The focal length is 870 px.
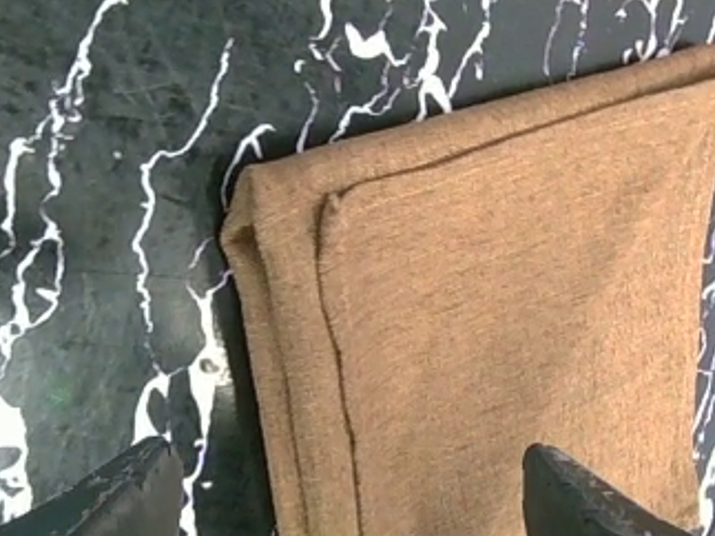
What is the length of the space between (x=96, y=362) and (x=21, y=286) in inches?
1.13

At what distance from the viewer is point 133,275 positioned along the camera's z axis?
0.23 m

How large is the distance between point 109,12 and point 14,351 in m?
0.09

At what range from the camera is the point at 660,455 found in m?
0.41

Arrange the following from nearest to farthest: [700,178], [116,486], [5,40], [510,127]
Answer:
[116,486] → [5,40] → [510,127] → [700,178]

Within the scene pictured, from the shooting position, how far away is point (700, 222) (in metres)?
0.39

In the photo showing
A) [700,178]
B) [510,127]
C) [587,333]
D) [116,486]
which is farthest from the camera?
[700,178]

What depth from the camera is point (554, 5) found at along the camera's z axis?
1.027 feet

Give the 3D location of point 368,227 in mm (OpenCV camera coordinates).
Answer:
(3, -12, 259)

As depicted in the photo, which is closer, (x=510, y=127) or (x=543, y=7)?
(x=510, y=127)

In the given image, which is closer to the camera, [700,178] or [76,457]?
[76,457]

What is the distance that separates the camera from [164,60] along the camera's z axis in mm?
228

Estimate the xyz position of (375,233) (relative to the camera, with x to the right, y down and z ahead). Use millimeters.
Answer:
(5, -10, 262)

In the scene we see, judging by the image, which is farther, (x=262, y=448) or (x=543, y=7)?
(x=543, y=7)

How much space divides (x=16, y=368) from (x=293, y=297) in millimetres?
74

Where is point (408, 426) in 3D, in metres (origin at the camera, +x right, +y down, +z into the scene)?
(0.017, 0.054, 0.293)

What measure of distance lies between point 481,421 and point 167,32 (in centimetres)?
17.5

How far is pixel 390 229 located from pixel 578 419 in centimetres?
14.4

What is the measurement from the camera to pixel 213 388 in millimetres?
254

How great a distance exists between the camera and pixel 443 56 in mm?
286

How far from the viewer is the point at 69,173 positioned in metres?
0.22

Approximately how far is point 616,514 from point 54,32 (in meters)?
0.17

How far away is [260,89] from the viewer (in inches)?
9.70
